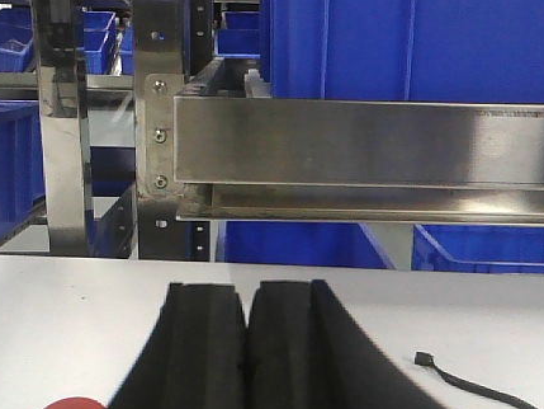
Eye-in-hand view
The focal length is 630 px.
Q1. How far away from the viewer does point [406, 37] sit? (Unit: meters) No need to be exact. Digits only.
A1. 0.49

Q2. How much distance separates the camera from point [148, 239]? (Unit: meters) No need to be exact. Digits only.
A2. 0.68

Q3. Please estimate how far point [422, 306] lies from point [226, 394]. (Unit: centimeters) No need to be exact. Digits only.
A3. 50

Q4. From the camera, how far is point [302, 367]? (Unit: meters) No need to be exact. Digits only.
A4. 0.09

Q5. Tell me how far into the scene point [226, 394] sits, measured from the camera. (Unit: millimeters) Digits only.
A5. 81

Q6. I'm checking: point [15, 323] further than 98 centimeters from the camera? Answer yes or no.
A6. No

